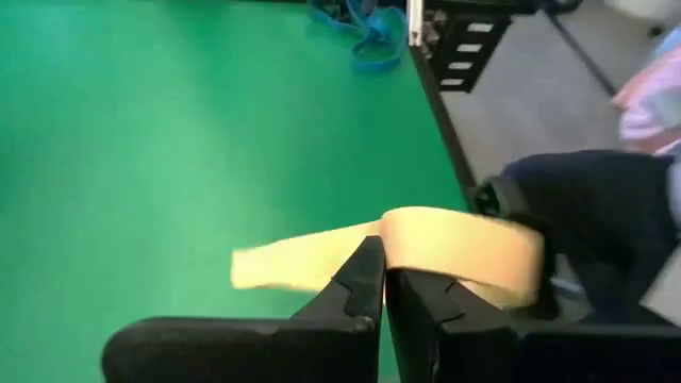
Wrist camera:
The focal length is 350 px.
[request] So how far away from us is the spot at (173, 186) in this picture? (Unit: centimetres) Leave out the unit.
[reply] 35.4
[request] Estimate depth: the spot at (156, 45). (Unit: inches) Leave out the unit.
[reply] 18.1
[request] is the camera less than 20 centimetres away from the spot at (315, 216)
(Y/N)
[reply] N
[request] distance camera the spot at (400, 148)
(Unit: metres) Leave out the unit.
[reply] 0.424
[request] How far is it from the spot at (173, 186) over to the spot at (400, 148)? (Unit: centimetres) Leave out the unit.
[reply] 25.9
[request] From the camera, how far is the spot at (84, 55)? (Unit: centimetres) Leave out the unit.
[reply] 43.1
